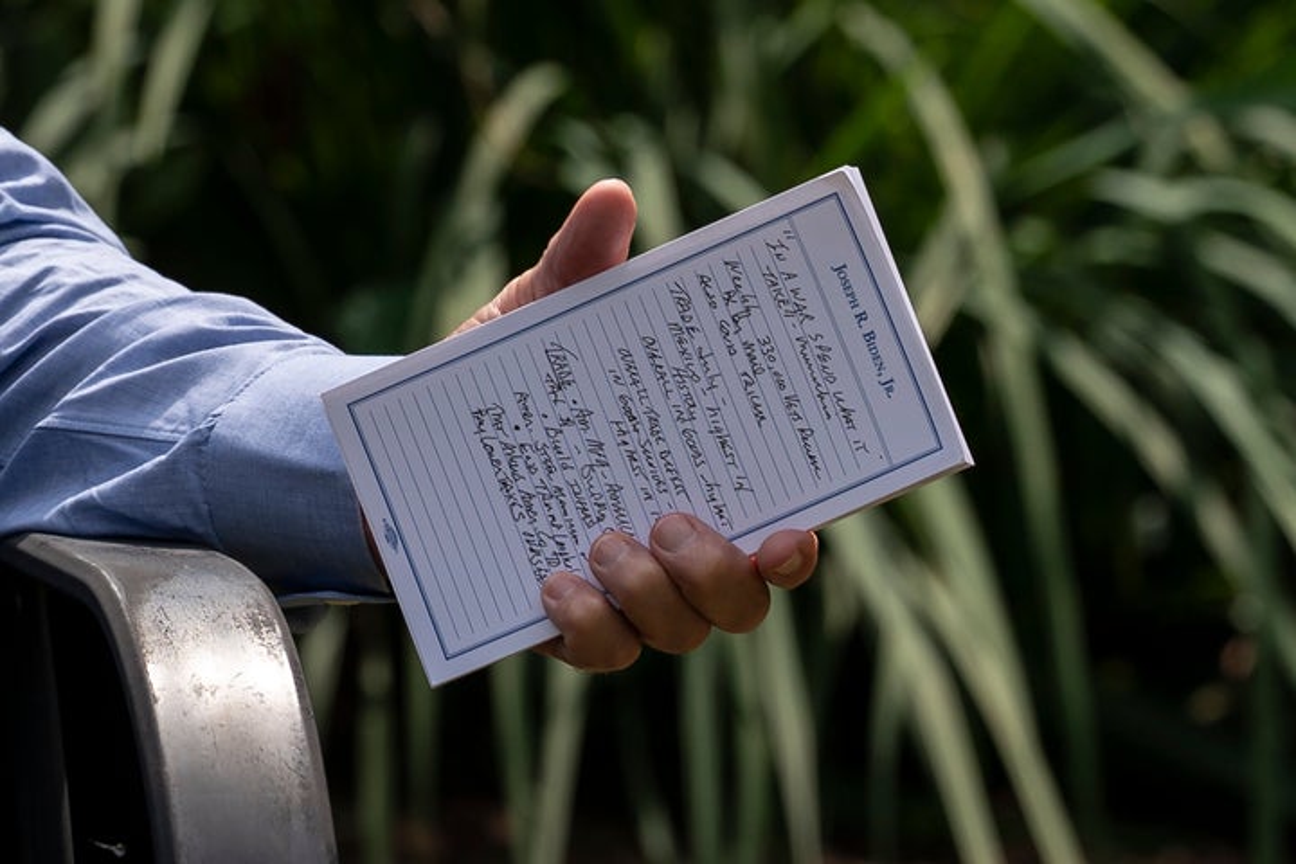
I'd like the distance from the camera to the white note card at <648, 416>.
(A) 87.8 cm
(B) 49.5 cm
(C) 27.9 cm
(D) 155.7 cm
(A) 87.8 cm
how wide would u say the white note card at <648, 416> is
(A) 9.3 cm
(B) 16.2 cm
(A) 9.3 cm
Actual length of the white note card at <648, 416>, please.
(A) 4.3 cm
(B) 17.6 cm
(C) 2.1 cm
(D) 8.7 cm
(B) 17.6 cm
